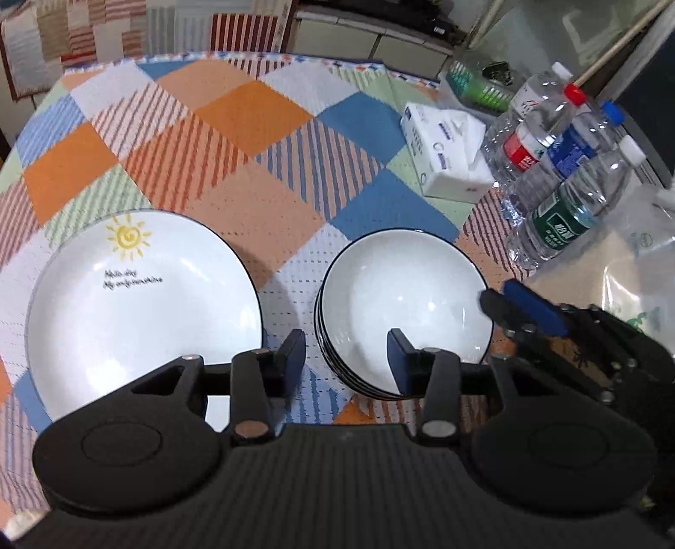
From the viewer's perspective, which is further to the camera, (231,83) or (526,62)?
(526,62)

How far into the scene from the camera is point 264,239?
30.3 centimetres

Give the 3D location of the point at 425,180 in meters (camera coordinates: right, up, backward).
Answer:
(0.107, 0.115, -0.371)

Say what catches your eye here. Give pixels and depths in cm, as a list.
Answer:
- counter (253, 139): 35.4 cm

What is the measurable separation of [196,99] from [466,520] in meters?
0.480

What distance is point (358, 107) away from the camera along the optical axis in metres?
0.431

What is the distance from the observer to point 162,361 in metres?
0.215

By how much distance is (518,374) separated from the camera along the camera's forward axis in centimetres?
7.8

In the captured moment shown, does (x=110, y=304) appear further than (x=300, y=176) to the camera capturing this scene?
No

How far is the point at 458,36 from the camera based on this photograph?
0.999m

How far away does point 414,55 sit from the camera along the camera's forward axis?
3.587 feet

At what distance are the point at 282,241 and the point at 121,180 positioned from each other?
20.2 centimetres

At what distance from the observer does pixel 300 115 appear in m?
0.393

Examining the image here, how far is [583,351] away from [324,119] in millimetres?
397

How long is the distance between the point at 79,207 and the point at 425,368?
1.194 feet

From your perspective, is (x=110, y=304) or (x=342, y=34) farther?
(x=342, y=34)

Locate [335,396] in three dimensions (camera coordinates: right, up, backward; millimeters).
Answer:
(-2, -103, -256)

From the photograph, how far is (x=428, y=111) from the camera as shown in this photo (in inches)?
15.22
